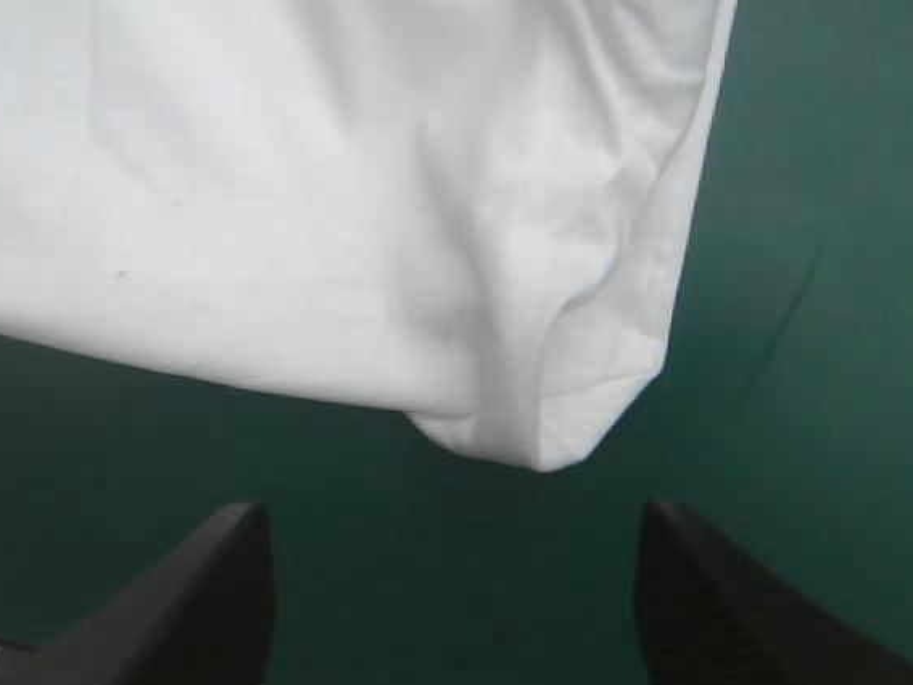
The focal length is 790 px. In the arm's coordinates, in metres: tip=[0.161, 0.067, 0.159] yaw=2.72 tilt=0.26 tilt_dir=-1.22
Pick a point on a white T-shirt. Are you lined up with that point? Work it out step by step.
White T-shirt: pixel (406, 205)
Going straight down, the gripper lands at: (489, 455)
Offset right in the picture ≈ -0.024 m
Offset up in the picture ≈ 0.053 m
Picture right, in the arm's axes = (cos(yaw), sin(yaw)) = (cos(2.72), sin(2.72)) = (-0.912, 0.409)
Picture up, in the arm's axes = (-sin(yaw), cos(yaw)) = (-0.409, -0.912)
Move = offset right × picture right + offset up × picture up = -0.024 × (-0.912, 0.409) + 0.053 × (-0.409, -0.912) = (0.000, -0.058) m
Goal = tip + move = (0.161, 0.067) + (0.000, -0.058) = (0.161, 0.009) m
Distance to move = √(0.000² + (-0.058)²) = 0.058 m
Lined up (within 0.02 m)? 0.058 ≥ 0.02, so no
